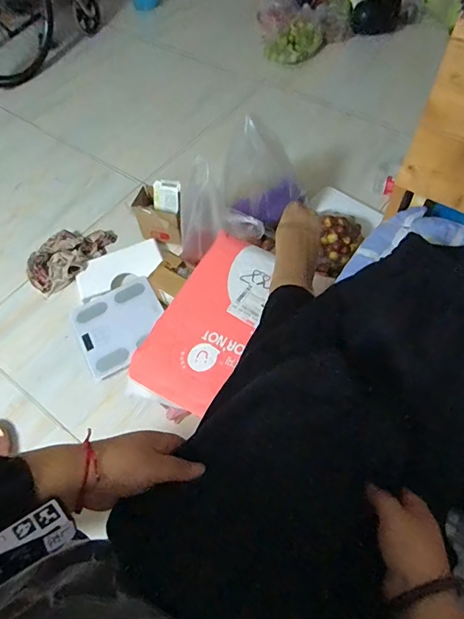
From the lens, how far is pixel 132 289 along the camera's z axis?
1254 mm

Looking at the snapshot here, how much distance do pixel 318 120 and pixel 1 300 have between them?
1.40 m

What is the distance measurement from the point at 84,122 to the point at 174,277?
3.664 feet

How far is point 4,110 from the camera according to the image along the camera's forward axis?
1811 millimetres

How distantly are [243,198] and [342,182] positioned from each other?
420 mm

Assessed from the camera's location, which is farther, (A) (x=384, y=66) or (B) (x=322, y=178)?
(A) (x=384, y=66)

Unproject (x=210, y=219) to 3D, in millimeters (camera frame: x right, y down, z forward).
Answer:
(-57, -240, 1101)

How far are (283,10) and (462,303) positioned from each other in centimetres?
193.4

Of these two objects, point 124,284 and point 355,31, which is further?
point 355,31

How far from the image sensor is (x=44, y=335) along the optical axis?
1210 mm

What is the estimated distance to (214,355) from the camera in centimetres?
83.4

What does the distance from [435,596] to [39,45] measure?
98.18 inches

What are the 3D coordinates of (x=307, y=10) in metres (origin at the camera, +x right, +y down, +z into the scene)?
(0.336, -1.324, 1.824)

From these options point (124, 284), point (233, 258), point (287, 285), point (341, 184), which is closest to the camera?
point (287, 285)

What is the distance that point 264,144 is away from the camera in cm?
112.9

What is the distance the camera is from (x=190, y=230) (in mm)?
1127

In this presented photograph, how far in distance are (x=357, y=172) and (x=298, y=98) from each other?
1.784 feet

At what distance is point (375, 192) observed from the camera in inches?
54.65

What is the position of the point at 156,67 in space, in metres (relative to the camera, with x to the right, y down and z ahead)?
(-0.353, -1.129, 1.917)

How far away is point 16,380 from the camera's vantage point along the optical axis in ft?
3.73

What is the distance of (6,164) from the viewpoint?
1.63 metres

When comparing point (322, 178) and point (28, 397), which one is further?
point (322, 178)

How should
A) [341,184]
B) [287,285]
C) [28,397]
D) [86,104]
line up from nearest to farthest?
[287,285] → [28,397] → [341,184] → [86,104]
